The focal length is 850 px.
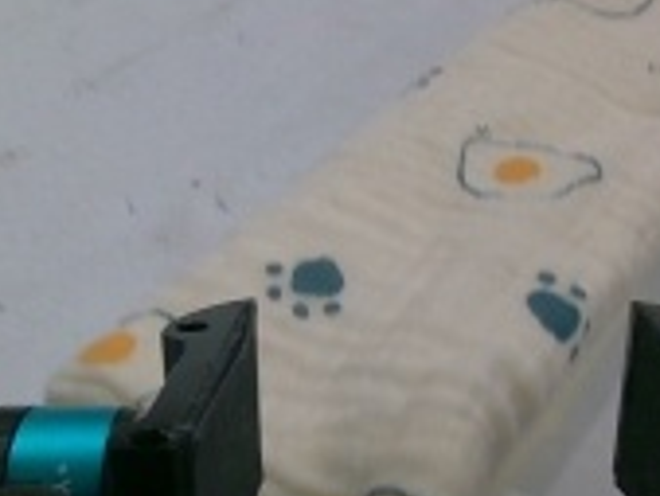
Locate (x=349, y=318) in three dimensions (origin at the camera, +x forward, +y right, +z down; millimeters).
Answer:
(146, 3, 12)

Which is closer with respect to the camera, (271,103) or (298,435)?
(298,435)

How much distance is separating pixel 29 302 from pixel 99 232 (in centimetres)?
2.4

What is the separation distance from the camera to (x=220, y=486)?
0.08 metres

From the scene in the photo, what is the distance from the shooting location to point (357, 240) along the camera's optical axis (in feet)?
0.55

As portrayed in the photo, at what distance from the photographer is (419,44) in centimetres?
26.0

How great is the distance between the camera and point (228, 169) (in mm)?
213

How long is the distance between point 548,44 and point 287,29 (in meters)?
0.08

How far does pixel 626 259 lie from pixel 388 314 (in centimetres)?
5.6

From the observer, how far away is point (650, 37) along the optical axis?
0.23 m

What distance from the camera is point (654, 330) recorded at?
9.3 centimetres

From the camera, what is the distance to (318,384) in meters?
0.13

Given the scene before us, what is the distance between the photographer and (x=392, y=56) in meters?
0.25

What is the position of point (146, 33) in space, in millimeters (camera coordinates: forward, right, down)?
(250, -52, -60)

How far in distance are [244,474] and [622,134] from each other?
0.14 m

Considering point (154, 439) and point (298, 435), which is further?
point (298, 435)
